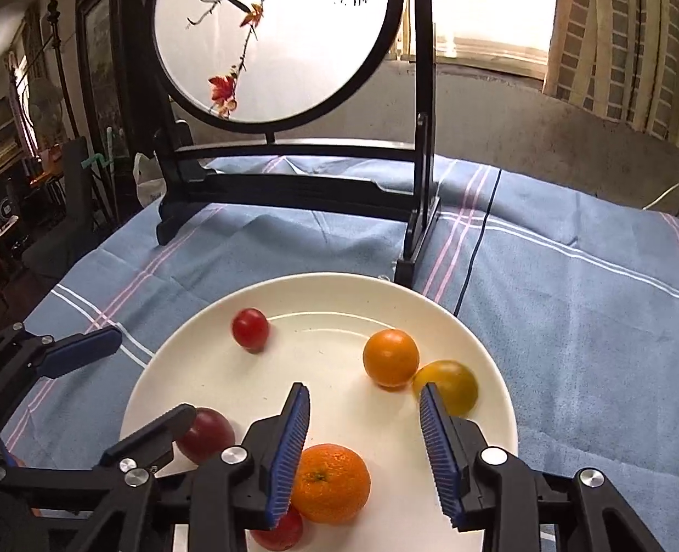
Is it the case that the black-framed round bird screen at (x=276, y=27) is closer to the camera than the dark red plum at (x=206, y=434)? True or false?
False
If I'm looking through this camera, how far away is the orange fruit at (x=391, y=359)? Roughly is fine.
I'd estimate 20 cm.
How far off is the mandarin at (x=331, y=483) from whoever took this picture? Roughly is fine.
Roughly 14 cm.
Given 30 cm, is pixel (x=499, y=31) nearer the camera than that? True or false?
False
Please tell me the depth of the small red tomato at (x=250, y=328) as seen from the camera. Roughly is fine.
That's 24 cm.
